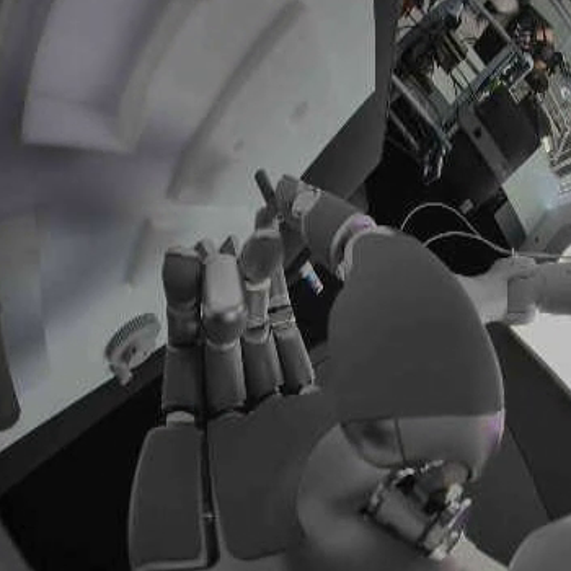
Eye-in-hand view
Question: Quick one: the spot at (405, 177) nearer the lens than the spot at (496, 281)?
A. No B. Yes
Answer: A. No

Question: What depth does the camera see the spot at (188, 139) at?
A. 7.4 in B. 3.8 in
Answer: B. 3.8 in

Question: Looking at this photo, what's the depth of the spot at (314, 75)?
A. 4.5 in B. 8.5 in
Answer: A. 4.5 in

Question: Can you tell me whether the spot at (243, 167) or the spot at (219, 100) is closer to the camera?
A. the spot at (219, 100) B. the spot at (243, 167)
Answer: A. the spot at (219, 100)

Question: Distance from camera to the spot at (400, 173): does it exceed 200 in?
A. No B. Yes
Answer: A. No

